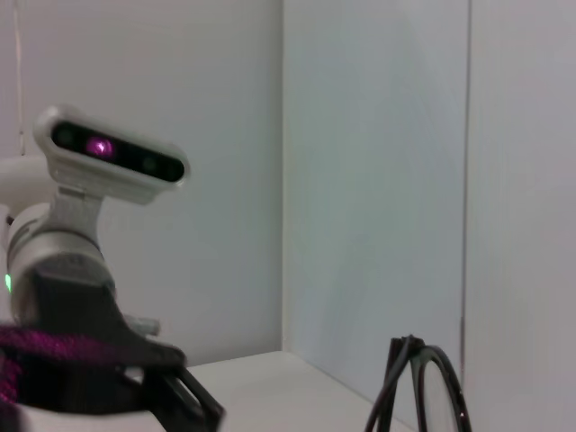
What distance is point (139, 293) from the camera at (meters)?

around 0.785 m

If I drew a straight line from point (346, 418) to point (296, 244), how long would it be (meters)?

around 0.261 m

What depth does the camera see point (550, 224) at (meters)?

around 0.449 m

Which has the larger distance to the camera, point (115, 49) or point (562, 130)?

point (115, 49)

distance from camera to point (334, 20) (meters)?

around 0.715 m

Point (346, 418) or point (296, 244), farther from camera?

point (296, 244)

